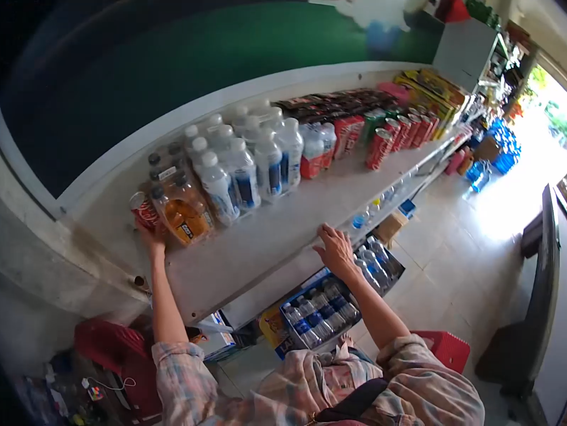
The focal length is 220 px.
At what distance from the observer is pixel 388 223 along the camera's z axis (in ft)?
4.11

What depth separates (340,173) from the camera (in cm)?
68.6

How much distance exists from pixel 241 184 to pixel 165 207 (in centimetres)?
17.8

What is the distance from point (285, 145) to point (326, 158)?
0.652 ft

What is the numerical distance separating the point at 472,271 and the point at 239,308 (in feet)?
6.51

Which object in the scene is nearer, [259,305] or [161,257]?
[161,257]

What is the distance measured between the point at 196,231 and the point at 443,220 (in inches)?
92.27

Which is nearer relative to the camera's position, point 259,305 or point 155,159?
point 155,159

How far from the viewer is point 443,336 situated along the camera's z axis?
2.495ft

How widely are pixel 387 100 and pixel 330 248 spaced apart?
24.69 inches

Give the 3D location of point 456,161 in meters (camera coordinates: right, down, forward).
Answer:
(2.084, -0.683, 1.989)

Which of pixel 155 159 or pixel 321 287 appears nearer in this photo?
pixel 155 159

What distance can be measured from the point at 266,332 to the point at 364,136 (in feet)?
3.72

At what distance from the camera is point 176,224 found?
439mm

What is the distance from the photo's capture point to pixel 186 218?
1.526 feet

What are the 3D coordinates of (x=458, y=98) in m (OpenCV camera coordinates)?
(1.018, -0.726, 0.850)

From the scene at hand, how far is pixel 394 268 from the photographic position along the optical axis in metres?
0.88

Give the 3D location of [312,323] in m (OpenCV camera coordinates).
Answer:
(0.104, 0.426, 0.763)

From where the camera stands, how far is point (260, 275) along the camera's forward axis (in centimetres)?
49.5

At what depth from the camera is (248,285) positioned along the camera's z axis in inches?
18.79

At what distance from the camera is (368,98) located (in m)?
0.67
